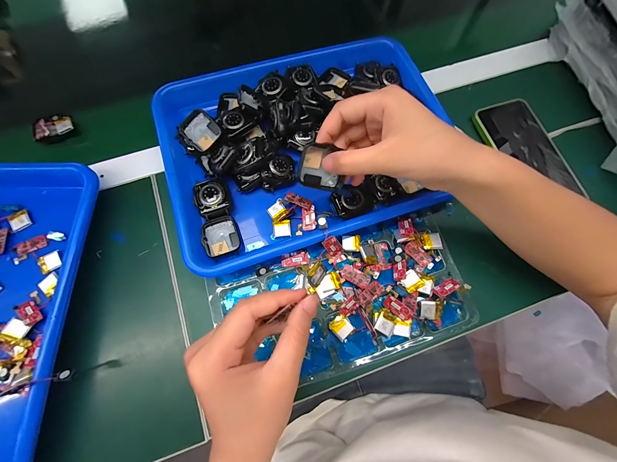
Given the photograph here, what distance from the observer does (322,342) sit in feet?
0.905

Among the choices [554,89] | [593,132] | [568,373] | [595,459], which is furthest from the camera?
[568,373]

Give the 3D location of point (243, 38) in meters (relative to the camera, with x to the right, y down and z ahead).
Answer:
(-0.232, -0.684, 0.974)

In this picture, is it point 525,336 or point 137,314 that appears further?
point 525,336

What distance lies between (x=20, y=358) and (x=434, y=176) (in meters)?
0.403

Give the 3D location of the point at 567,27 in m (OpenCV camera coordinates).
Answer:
(0.343, -0.271, 0.363)

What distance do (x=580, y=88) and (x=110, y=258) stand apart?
62.5cm

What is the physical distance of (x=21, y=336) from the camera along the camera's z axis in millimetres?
260

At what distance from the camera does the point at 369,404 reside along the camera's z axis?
0.378 meters

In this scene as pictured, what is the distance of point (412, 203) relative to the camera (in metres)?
0.296

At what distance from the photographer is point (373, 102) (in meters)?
0.209

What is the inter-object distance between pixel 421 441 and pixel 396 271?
155mm

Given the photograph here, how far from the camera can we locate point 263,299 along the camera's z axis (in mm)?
173

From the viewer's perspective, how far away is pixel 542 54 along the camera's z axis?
394 mm

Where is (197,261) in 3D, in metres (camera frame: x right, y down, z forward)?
(-0.108, 0.029, 0.267)

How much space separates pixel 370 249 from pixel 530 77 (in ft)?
1.128

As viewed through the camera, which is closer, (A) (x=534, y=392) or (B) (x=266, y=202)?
(B) (x=266, y=202)

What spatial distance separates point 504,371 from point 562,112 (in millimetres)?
505

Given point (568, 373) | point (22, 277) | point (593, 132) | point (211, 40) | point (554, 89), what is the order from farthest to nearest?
point (211, 40) > point (568, 373) > point (554, 89) > point (593, 132) > point (22, 277)

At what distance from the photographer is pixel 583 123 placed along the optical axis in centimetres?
35.7

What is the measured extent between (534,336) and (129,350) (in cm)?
68.8

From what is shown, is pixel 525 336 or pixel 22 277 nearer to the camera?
pixel 22 277

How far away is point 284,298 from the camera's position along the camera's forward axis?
17.9cm
